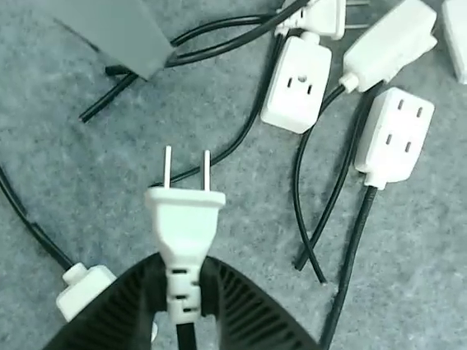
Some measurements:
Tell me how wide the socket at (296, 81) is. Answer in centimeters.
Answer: 3.1 centimeters.
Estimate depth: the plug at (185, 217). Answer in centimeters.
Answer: 11.4 centimeters.
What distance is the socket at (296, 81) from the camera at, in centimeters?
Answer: 20.8 centimeters.
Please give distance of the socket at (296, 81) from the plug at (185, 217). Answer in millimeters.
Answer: 129 millimeters.
